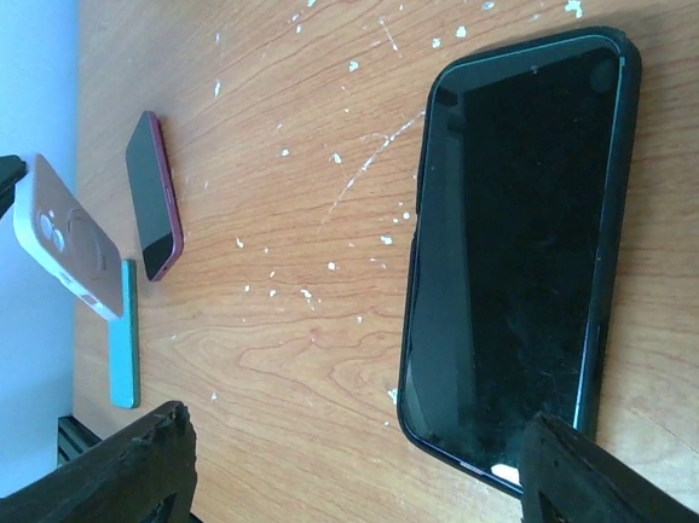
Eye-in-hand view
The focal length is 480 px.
Prompt: What's the depth of the point at (145,278) in this frame?
(A) 21.6 cm
(B) 44.8 cm
Response: B

Prompt: So how far away from us is the dark-red phone at (155,205) in this picture?
(A) 78.4 cm
(B) 41.2 cm
Response: B

Prompt: Need to know if the point at (526,443) is further from the camera than the point at (373,210).
(A) Yes
(B) No
Response: B

Prompt: How much distance separates the camera from the point at (307,272)?
(A) 26.1 cm
(B) 89.4 cm
(C) 48.3 cm
(D) 165.3 cm
Response: A

Prompt: How much extra distance from the camera does the point at (254,424) have compared with the point at (483,120)?
(A) 7.1 cm
(B) 13.3 cm
(C) 24.8 cm
Response: B

Prompt: From where this photo was taken, how far away is the point at (382,343)?
(A) 14.8 cm
(B) 21.8 cm
Response: B

